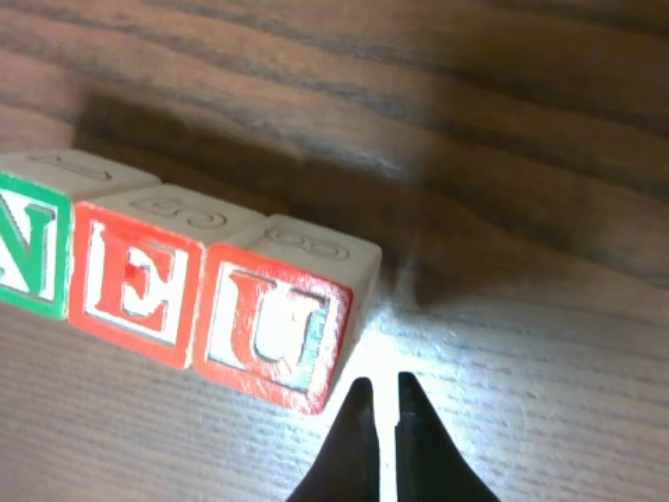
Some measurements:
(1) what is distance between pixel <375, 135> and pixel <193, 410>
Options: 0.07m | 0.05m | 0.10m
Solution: 0.10m
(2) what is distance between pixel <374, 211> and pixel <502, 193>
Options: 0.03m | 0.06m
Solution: 0.03m
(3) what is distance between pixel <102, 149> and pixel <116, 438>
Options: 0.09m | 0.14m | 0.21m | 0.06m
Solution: 0.09m
